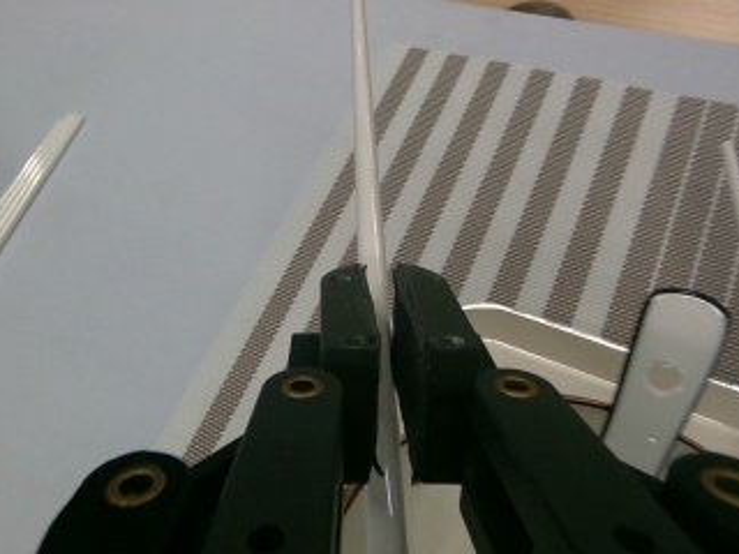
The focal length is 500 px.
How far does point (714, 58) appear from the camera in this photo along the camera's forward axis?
9.72 inches

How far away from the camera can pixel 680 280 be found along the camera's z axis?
0.207 m

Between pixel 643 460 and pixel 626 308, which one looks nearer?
pixel 643 460

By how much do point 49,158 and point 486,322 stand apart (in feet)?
0.902

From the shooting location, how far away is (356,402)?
0.250 feet

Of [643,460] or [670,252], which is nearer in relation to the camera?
[643,460]

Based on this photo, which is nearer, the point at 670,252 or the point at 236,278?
the point at 670,252

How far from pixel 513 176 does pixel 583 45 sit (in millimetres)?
87

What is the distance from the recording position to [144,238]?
26.0 cm

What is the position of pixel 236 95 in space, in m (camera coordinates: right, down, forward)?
(-0.079, -0.107, 0.292)

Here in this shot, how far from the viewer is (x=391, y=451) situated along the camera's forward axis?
0.087 meters

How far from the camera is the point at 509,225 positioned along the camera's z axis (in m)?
0.229

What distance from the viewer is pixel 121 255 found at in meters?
0.259

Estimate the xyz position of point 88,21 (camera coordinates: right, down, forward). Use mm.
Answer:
(-203, -185, 348)

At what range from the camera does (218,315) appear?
23.5 cm

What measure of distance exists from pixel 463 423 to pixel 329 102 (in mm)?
236
